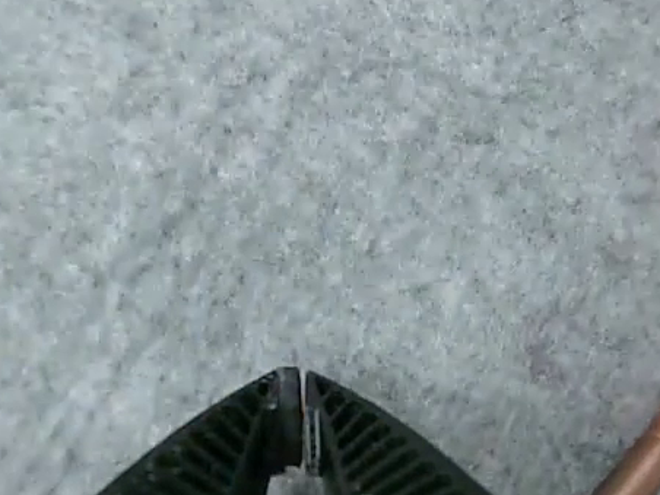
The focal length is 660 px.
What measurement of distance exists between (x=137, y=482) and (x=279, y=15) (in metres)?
0.112

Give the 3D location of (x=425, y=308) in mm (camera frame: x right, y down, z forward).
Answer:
(21, 13, 143)

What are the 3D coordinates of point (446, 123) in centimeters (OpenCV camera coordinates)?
(2.7, -2.9, 15.6)

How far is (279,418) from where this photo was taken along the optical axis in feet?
0.381

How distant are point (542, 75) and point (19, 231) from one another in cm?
12.6

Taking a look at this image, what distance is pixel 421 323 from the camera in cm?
14.2

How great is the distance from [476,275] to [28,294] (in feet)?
0.309

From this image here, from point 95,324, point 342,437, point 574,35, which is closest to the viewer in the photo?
point 342,437

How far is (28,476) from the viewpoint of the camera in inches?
4.89

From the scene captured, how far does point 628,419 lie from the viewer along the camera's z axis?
14.6cm

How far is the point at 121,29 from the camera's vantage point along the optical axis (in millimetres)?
153

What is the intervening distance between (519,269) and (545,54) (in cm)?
5.7

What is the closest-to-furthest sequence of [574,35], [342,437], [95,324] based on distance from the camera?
[342,437], [95,324], [574,35]

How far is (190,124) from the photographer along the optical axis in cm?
14.9

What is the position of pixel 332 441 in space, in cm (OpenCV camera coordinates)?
(0.0, 3.1, 10.5)

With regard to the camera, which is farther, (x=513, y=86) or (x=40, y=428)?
(x=513, y=86)

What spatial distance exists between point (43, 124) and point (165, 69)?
2.9cm

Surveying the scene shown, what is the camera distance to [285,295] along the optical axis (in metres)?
0.141

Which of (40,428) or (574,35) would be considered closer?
(40,428)

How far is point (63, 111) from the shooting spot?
5.73 inches

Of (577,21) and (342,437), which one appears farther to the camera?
(577,21)

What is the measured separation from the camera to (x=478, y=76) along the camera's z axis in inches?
6.38
